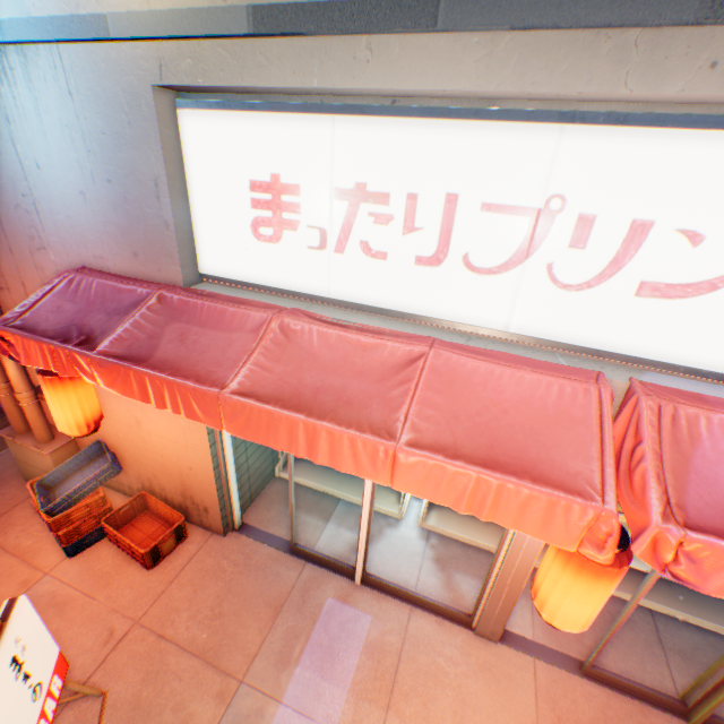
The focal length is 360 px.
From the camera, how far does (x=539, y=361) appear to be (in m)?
2.69

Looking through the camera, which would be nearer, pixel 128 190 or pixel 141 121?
pixel 141 121

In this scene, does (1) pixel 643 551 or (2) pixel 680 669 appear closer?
(1) pixel 643 551

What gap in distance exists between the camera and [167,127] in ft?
9.95

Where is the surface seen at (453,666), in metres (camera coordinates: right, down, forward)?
(1.04, 3.48, 4.14)

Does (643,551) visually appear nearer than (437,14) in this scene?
Yes

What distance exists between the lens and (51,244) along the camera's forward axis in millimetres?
4000

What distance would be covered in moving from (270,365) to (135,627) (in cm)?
393

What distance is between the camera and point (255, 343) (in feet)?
9.69

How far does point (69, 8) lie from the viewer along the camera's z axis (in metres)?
2.79

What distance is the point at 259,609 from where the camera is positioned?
4523 mm

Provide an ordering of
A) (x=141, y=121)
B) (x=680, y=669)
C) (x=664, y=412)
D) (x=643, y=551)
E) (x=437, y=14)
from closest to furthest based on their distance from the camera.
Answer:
(x=643, y=551)
(x=437, y=14)
(x=664, y=412)
(x=141, y=121)
(x=680, y=669)

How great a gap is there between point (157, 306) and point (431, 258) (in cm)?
251

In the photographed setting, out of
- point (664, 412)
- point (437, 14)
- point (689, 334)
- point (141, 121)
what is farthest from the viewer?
point (141, 121)

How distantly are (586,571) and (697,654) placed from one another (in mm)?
3954

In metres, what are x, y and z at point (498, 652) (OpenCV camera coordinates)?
(1.62, 3.44, 4.30)

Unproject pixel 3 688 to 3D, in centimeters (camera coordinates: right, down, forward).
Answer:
(-258, 235, 261)

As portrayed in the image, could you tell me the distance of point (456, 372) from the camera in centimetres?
262

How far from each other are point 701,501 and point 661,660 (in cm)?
403

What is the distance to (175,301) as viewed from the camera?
337cm

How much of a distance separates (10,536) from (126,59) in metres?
6.19

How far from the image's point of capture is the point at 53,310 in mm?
3537

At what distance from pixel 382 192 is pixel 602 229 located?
1.54 metres
